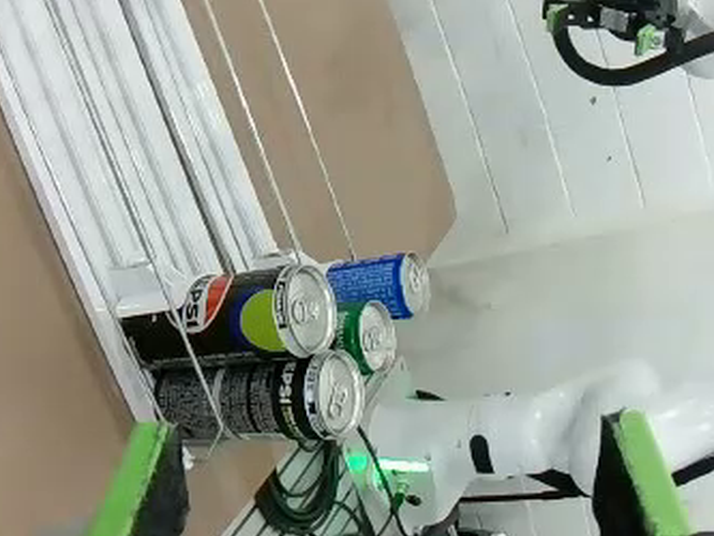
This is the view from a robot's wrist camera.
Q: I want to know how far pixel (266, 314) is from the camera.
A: 0.433m
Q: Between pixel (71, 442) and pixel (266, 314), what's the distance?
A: 0.156m
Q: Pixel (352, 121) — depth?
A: 0.863m
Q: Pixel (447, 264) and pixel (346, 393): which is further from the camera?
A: pixel (447, 264)
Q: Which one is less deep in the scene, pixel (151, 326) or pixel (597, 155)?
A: pixel (151, 326)
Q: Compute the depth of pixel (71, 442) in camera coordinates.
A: 0.459m
